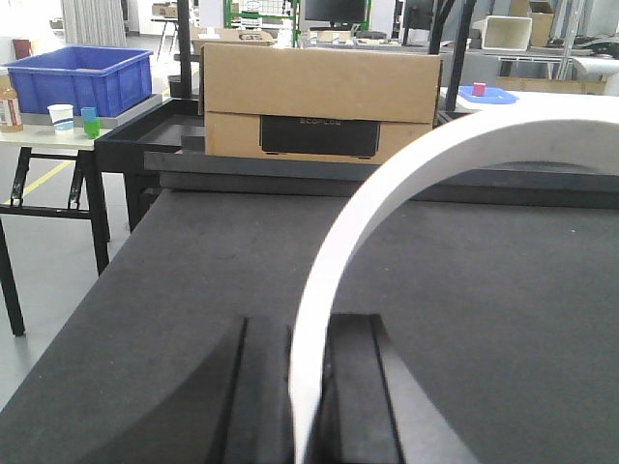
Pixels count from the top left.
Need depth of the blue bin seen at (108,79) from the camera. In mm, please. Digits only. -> 1480
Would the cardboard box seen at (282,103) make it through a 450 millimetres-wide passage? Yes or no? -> yes
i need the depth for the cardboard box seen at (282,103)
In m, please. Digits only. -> 0.936
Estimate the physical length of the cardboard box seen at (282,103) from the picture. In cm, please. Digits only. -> 44.9
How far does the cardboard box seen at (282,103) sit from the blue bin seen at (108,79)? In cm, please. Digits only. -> 79.6
